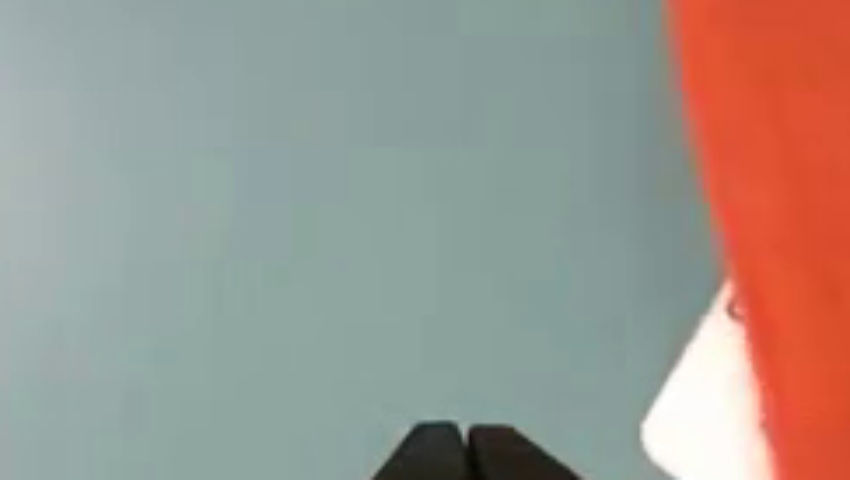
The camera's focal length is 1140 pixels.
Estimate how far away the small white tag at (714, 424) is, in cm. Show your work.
Actual size ≈ 1.8 cm
Edges: (641, 440), (757, 416)
Size in the image = sqrt((757 - 641)^2 + (440 - 416)^2) = 118 px
Distance = focal length * actual size / size in the image = 1140 * 1.8 / 118 = 17.4 cm
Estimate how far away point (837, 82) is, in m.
0.15
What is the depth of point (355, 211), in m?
0.22
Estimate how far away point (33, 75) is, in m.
0.31
